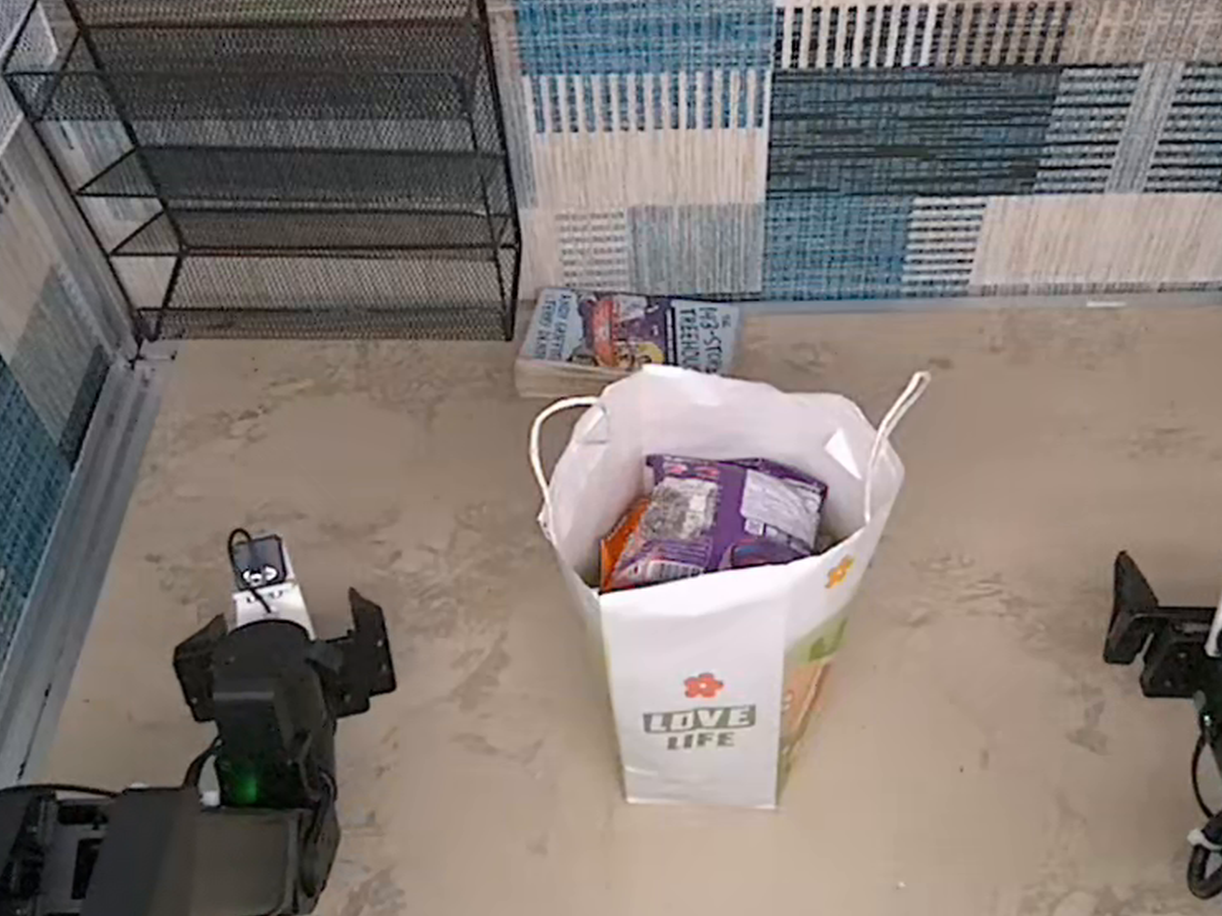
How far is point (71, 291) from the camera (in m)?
1.186
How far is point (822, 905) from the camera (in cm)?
86.9
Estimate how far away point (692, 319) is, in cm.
120.7
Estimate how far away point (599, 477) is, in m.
0.850
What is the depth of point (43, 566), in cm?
110.9
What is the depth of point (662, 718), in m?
0.820
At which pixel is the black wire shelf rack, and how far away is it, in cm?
(197, 108), 108.1 cm
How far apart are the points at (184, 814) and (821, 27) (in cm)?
80.8
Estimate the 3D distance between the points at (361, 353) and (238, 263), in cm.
14.6
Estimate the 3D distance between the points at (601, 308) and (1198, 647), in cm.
62.9
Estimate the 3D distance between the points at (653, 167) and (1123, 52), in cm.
42.2
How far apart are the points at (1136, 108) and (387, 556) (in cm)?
77.2
